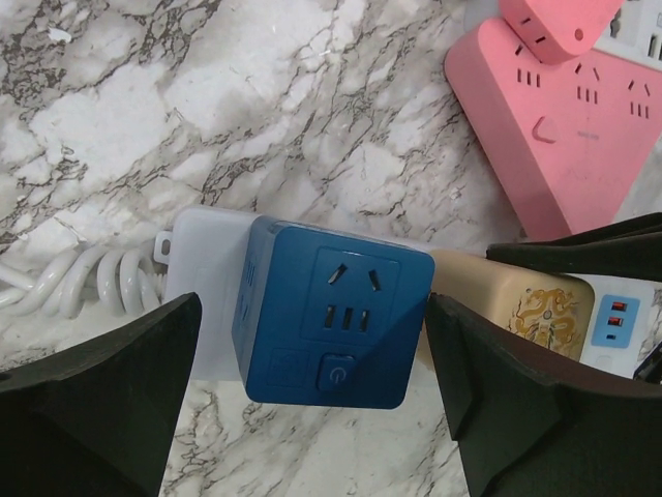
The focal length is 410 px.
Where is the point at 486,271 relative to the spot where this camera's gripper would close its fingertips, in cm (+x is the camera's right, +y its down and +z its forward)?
(6.7, -1.2, 1.2)

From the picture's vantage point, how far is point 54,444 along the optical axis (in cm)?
6.9

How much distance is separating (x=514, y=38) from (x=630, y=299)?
180 millimetres

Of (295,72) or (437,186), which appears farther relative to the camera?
(437,186)

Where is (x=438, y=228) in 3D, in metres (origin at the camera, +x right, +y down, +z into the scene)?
(0.063, -0.015, 0.247)

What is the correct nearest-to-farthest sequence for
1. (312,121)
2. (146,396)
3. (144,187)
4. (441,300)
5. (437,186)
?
(146,396) < (441,300) < (144,187) < (312,121) < (437,186)

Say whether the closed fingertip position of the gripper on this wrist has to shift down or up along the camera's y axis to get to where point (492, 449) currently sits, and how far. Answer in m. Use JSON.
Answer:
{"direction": "down", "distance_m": 0.026}

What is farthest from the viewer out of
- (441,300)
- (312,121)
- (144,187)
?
(312,121)

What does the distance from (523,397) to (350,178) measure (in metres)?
0.167

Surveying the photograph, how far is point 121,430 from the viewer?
3.60 inches

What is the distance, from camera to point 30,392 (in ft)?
0.212

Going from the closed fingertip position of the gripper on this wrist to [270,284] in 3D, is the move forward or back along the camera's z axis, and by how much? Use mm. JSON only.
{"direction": "back", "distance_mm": 27}

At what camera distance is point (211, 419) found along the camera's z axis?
0.219 m

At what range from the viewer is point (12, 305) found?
0.185m

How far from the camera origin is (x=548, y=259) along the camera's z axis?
16.4cm

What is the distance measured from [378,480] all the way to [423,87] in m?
0.243

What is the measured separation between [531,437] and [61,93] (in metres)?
0.220

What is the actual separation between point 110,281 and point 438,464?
231 mm

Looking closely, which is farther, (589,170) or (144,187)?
(589,170)

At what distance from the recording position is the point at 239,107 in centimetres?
20.4

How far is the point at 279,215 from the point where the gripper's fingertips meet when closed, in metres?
0.082

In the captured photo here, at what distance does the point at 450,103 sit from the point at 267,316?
7.17 inches

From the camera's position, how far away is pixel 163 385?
11.4cm

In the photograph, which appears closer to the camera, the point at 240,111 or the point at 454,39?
the point at 240,111

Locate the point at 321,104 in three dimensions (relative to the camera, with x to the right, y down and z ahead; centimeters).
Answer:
(-0.7, -8.0, 21.7)

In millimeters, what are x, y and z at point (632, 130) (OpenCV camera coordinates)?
(179, -74, 241)

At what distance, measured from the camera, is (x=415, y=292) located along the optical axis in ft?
0.459
